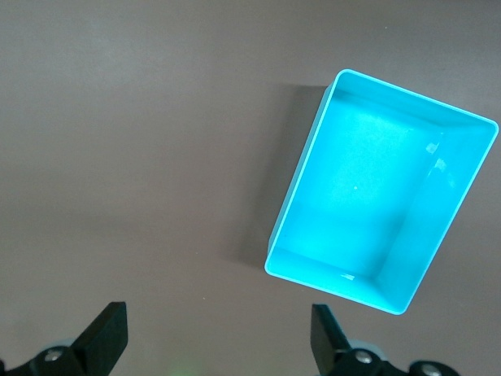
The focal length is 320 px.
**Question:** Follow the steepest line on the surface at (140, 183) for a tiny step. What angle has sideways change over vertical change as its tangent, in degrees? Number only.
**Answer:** 90

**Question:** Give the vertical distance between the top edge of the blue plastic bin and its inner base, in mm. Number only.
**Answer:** 109

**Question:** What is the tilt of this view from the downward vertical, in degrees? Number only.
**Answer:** 12

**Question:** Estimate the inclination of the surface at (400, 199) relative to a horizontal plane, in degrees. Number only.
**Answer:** 0

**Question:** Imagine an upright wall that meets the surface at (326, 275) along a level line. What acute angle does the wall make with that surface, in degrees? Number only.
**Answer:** 1

